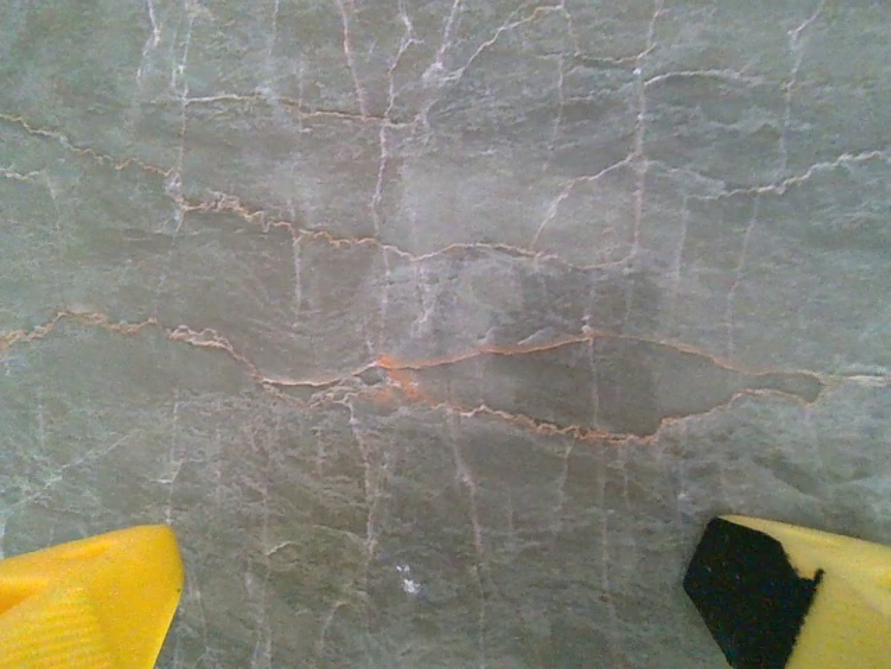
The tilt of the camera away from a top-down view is 12°.
